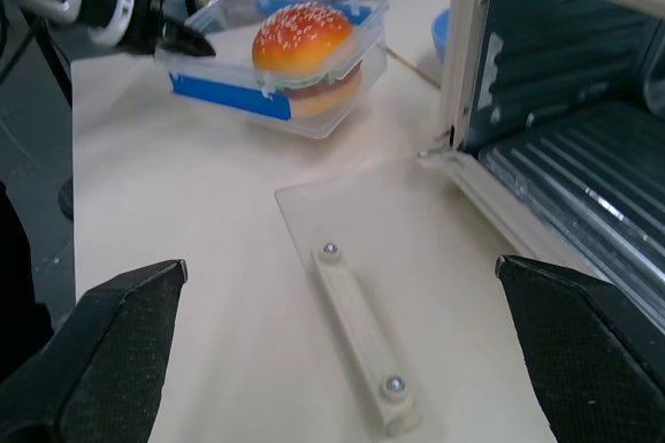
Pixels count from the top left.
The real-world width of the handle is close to 2.2 cm.
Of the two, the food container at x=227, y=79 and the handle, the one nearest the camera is the handle.
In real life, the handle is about 12.3 cm long.
